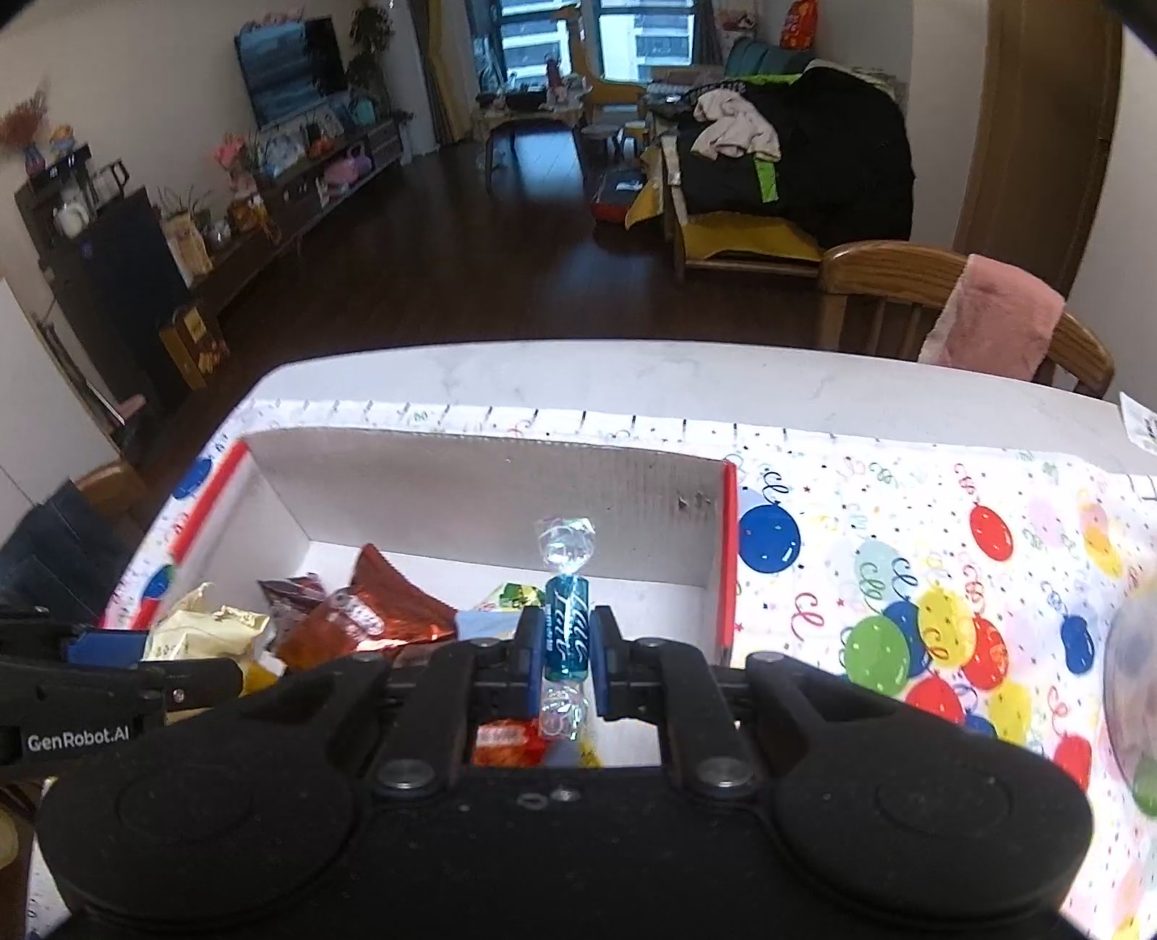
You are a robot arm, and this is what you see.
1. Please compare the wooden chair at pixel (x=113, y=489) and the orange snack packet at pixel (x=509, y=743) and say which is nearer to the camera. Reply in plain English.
It's the orange snack packet.
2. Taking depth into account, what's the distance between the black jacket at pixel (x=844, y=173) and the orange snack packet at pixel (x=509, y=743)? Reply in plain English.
About 177.9 cm, straight-line.
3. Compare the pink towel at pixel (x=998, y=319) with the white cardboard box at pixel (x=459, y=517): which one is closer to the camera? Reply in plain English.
The white cardboard box, it seems.
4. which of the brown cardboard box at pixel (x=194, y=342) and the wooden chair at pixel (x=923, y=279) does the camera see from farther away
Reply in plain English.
The brown cardboard box is the farther one.
